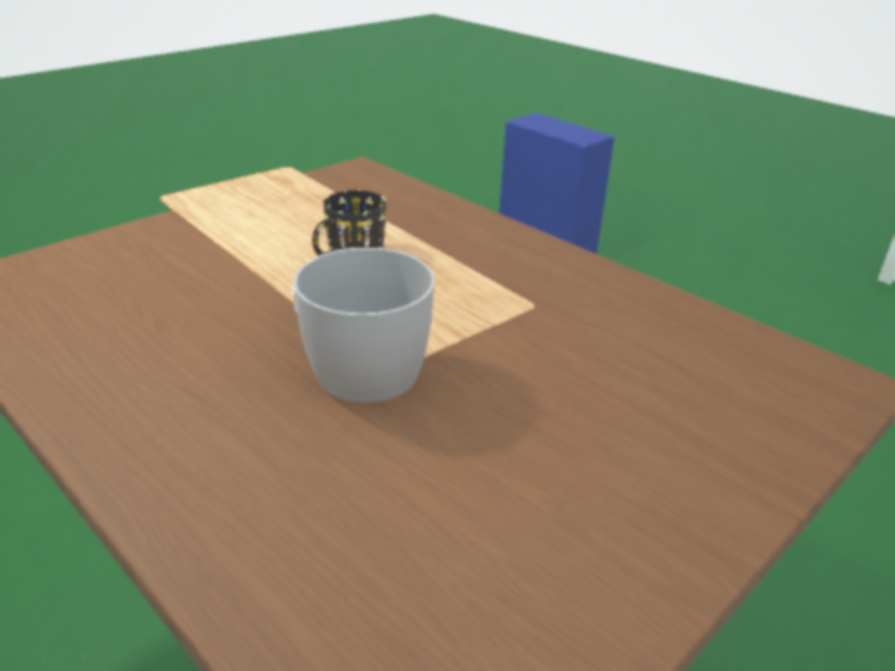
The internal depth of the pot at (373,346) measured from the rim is 11.9 cm.
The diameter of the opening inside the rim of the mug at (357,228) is 8.4 cm.
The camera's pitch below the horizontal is 33°.
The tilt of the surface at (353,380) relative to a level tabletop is 79°.
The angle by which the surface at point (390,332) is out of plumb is 2°.
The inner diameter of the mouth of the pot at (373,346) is 14.3 cm.
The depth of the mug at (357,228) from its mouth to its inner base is 8.2 cm.
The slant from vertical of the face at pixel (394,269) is 2°.
